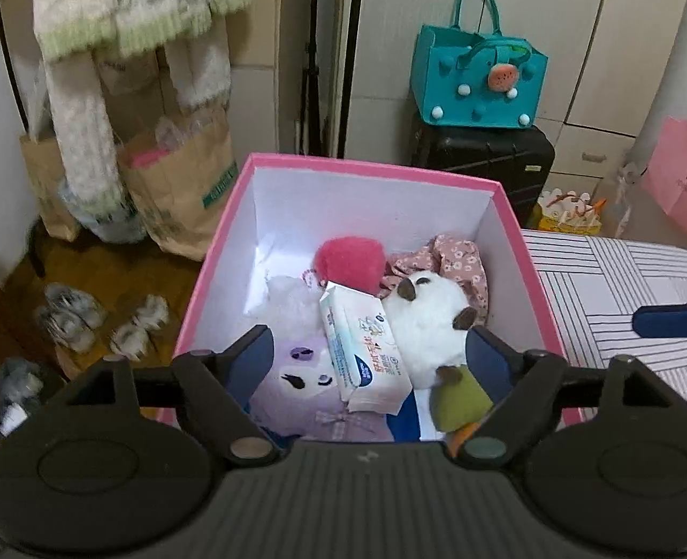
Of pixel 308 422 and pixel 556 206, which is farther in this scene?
pixel 556 206

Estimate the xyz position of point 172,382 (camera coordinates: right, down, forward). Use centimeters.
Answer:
(-4.3, 2.6, 9.2)

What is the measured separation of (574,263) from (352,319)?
11.97 inches

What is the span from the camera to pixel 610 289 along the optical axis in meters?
0.382

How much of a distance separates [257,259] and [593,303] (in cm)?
34.6

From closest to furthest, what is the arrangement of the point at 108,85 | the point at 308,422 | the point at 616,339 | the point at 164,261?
the point at 308,422, the point at 616,339, the point at 108,85, the point at 164,261

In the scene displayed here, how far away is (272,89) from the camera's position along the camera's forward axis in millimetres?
1052

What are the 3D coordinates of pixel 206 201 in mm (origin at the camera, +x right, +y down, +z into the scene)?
(-348, -191, 960)

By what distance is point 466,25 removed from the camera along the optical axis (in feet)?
2.652

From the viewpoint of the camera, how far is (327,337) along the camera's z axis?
0.253m

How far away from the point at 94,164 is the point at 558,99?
3.917ft

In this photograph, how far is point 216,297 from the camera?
0.239m

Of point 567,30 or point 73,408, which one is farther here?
point 567,30

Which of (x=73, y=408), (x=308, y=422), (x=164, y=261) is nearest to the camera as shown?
(x=73, y=408)

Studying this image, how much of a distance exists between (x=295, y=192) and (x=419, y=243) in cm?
11.7

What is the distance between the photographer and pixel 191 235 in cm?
97.0

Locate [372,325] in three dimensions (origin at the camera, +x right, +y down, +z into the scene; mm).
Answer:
(19, 30, 259)

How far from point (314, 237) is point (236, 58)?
0.895 m

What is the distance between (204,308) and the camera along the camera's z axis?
216mm

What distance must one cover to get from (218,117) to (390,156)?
0.496 meters

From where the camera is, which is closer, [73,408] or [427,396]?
[73,408]

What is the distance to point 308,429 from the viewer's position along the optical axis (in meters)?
0.216

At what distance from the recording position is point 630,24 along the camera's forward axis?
748 millimetres
